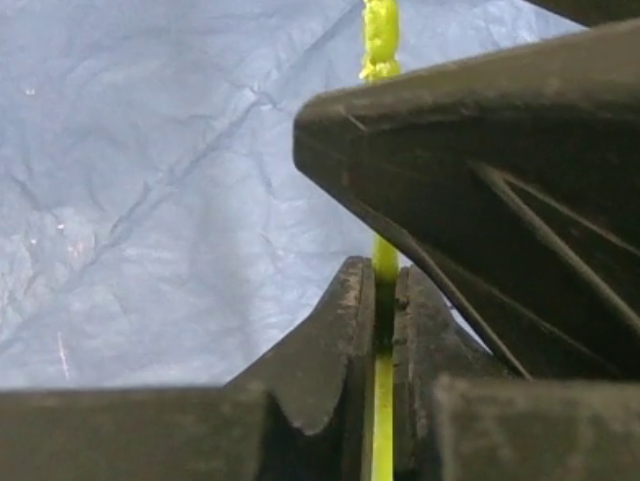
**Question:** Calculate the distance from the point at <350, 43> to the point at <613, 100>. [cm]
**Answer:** 34.7 cm

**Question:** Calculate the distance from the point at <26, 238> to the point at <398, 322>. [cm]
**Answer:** 27.7 cm

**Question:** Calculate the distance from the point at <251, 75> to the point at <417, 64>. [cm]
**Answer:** 9.5 cm

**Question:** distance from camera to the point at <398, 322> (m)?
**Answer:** 0.108 m

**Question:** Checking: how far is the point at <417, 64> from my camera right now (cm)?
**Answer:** 39.6 cm

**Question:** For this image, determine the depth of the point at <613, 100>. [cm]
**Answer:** 6.3 cm

